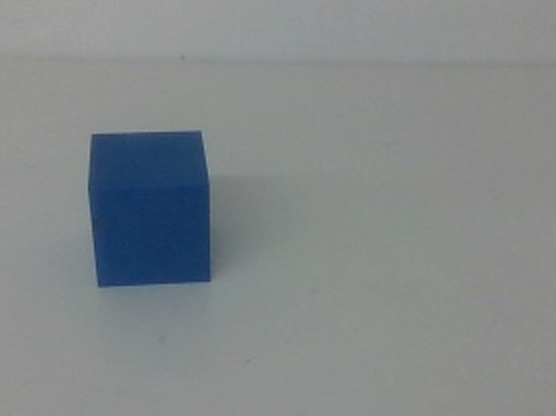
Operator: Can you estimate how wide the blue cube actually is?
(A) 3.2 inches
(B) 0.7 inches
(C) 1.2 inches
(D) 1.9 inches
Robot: D
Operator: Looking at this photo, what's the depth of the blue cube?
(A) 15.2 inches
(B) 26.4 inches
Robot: A
